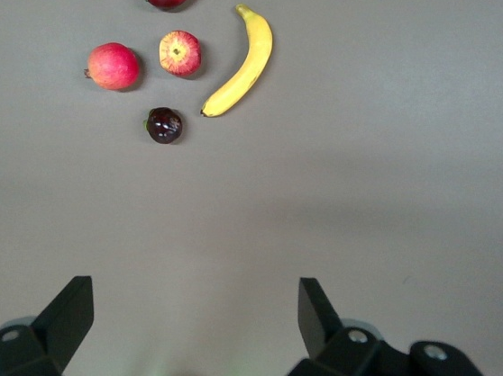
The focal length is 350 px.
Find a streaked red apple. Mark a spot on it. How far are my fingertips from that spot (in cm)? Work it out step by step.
Where the fingertips would meet: at (195, 295), depth ≈ 16.4 cm
Streaked red apple: at (179, 48), depth ≈ 53.6 cm
Ahead = object depth − fingertip depth = 53.6 − 16.4 = 37.2 cm
Right of the fingertips ≈ -4.7 cm
Down from the fingertips ≈ -24.1 cm
Total distance = √(ahead² + right² + down²) = √(37.2² + (-4.7)² + (-24.1)²) = 44.6 cm
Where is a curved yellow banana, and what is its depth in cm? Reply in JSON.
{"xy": [224, 99], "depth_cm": 57.0}
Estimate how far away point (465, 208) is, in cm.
61.1
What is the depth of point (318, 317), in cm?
11.8
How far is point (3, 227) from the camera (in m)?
0.669
